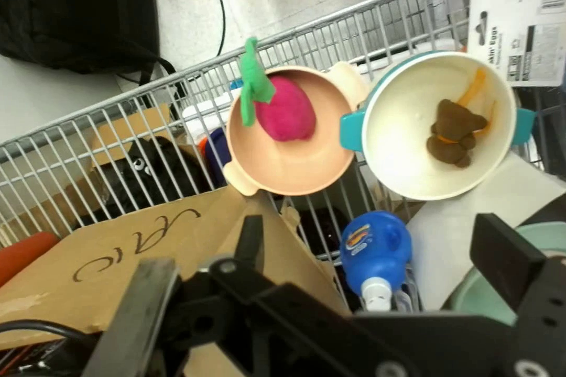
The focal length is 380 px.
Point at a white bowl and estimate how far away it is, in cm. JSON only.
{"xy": [396, 152], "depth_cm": 36.9}
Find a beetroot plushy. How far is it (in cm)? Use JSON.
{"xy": [286, 113], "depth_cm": 33.0}
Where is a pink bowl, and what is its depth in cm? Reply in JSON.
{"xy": [302, 170], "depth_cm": 38.5}
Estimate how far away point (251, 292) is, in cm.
10.4
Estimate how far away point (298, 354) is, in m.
0.084
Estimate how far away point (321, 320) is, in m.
0.087
